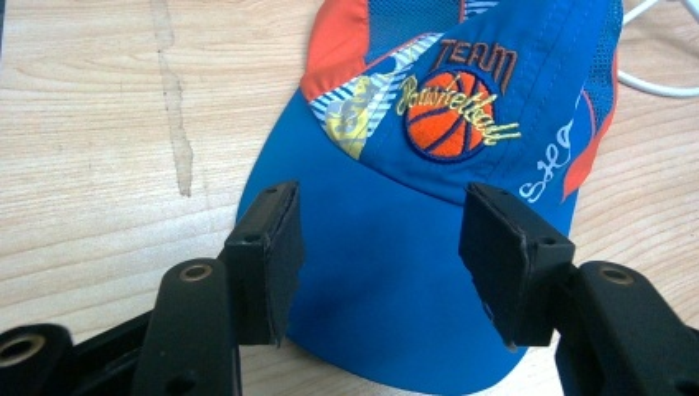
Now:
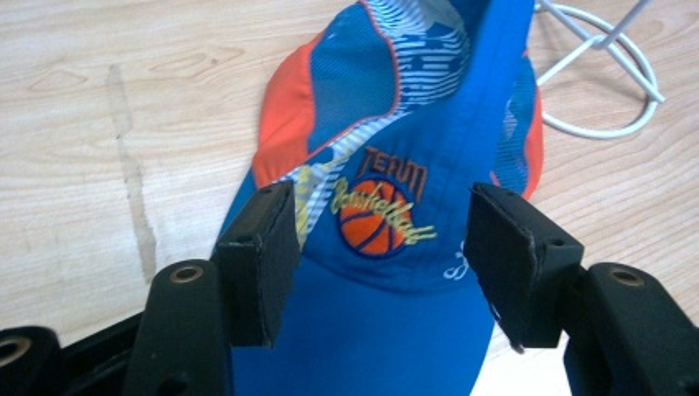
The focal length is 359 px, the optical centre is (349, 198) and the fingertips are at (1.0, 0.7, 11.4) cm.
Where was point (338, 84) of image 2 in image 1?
[398, 4]
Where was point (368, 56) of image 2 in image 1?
out of view
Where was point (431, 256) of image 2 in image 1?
[510, 162]
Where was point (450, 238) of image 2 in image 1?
[536, 139]
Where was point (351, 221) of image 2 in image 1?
[421, 121]
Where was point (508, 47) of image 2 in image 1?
out of view
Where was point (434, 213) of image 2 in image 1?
[521, 108]
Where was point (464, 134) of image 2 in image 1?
[566, 10]
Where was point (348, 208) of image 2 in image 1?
[417, 107]
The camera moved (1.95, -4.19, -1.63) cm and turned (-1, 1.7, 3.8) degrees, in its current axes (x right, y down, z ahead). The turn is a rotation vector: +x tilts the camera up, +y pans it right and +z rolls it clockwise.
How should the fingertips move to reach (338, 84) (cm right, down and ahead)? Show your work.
In image 1: (398, 4)
Lens distortion: small
Without the rotation = (398, 4) rotated by (1, -1.7, -3.8) degrees = (374, -6)
Parallax in y = -6 - 84 = -90 px
Pixels from centre = -6 - 198 = -204 px
Depth = (focal length * move down - pixels from centre * move ahead) / parallax = (359 * (-4.19) - (-204) * (-1.63)) / (-90) = (-1504.21 - 332.52) / (-90) = -1836.73 / (-90) = 20.4 cm
Right of the camera = (x - centre x) * depth / focal length = (338 - 349) * 20.4 / 359 = -0.6 cm
Down from the camera = (y - centre y) * depth / focal length = (84 - 198) * 20.4 / 359 = -6.5 cm
Offset = (right, down, depth) - fingertips = (-0.6, -6.5, 20.4) - (1.0, 0.7, 11.4) = (-1.6, -7.2, 9.0) cm
Would the fingertips close on that exact spot? no
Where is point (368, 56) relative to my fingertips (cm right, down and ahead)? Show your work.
In image 1: out of view, so can't triangulate
Estimated depth: about 20.4 cm
Right of the camera = (x - centre x) * depth / focal length = (368 - 349) * 20.4 / 359 = 1.1 cm
Down from the camera = (y - centre y) * depth / focal length = (56 - 198) * 20.4 / 359 = -8.1 cm
Offset = (right, down, depth) - fingertips = (1.1, -8.1, 20.4) - (1.0, 0.7, 11.4) = (0.1, -8.8, 9.0) cm
Would the fingertips close on that exact spot? no
